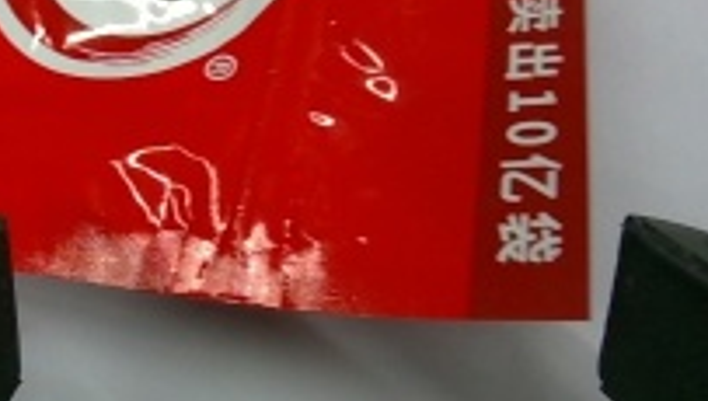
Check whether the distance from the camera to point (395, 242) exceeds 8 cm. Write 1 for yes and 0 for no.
1
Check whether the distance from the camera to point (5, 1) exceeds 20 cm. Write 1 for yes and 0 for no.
0
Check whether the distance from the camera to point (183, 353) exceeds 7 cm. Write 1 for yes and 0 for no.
1
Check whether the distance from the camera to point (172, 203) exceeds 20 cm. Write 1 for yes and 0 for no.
0
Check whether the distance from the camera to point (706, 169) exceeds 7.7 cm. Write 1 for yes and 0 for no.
1
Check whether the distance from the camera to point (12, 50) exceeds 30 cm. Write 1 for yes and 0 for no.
0
